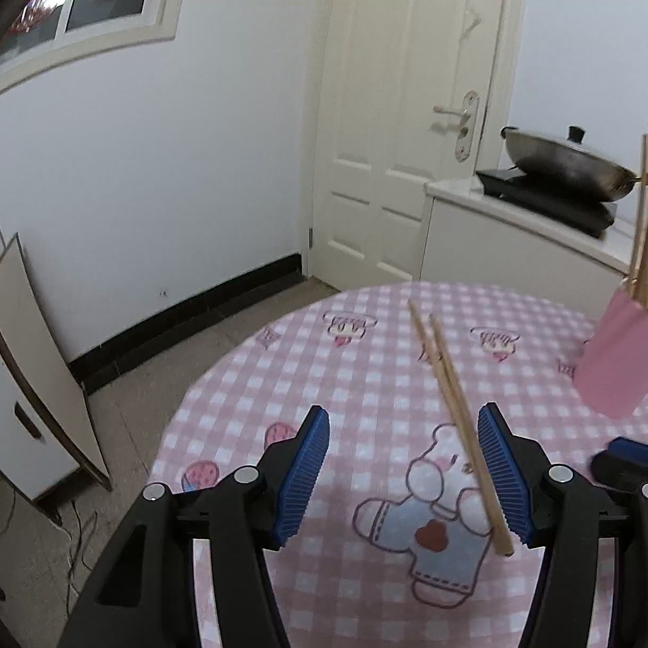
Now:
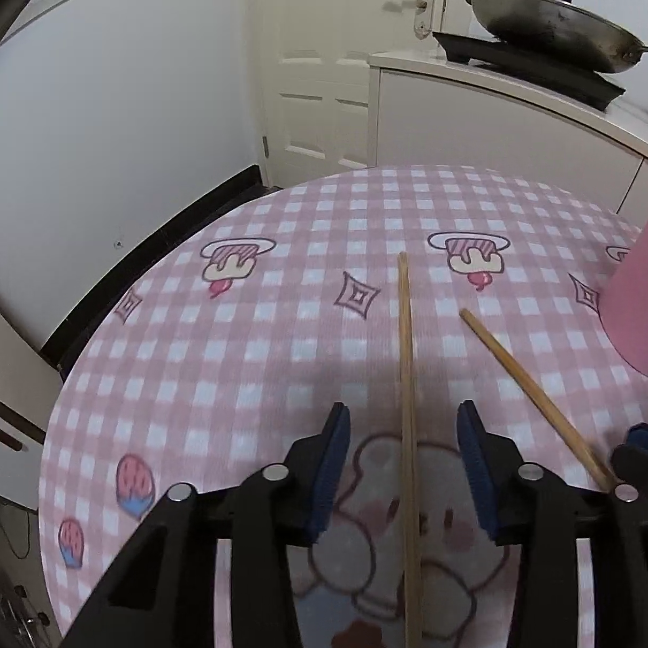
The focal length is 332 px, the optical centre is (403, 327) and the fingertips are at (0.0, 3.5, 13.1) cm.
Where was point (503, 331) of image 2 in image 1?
[513, 383]
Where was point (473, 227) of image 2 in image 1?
[497, 326]
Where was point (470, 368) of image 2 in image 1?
[494, 399]
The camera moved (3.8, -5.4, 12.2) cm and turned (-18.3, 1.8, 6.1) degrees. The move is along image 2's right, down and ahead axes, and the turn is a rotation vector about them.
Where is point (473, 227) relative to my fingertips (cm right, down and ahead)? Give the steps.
In image 1: (497, 326)
Lens distortion: too large to triangulate
Depth by eye ≈ 21.7 cm
Right of the camera ≈ 4.8 cm
Down from the camera ≈ -6.9 cm
Offset = (right, down, depth) − fingertips = (4.8, -6.9, 21.7) − (0.0, 3.5, 13.1) = (4.8, -10.4, 8.6) cm
Is that point where the fingertips would close? no
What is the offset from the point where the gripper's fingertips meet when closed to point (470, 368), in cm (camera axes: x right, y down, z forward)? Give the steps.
In image 1: (494, 399)
Lens distortion: too large to triangulate
Depth by eye ≈ 15.3 cm
Right of the camera = (x − centre x) × depth / focal length = (470 − 403) × 15.3 / 332 = 3.1 cm
Down from the camera = (y − centre y) × depth / focal length = (368 − 327) × 15.3 / 332 = 1.9 cm
Offset = (right, down, depth) − fingertips = (3.1, 1.9, 15.3) − (0.0, 3.5, 13.1) = (3.1, -1.6, 2.2) cm
Is that point where the fingertips would close? no
